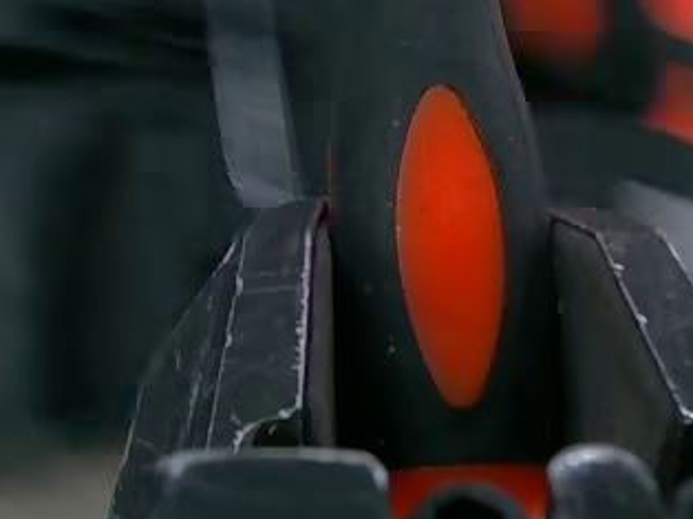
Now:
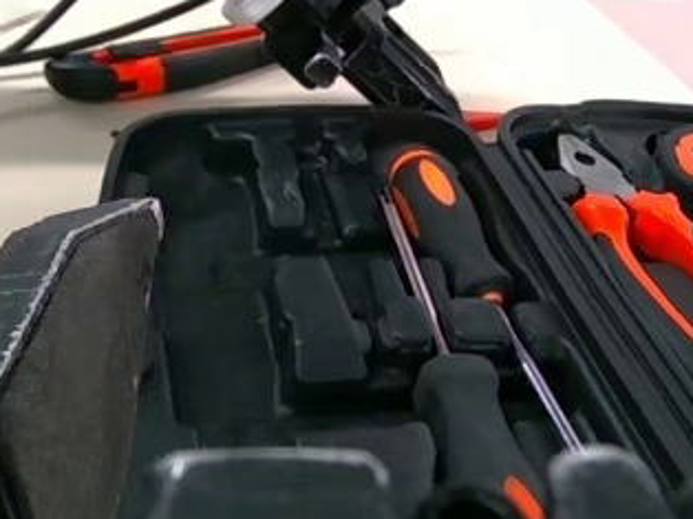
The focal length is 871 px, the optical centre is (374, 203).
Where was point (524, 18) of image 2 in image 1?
out of view
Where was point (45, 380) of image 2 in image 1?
on the gripper
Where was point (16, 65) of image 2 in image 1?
out of view
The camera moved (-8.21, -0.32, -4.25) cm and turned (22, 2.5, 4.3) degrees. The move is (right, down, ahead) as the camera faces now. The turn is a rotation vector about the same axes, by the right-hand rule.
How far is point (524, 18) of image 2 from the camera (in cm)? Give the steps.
In image 1: out of view, so can't triangulate
Estimated depth ≈ 56.2 cm
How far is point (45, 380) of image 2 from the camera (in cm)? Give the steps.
In image 1: it moves with the camera, so can't triangulate
Estimated depth ≈ 6.6 cm
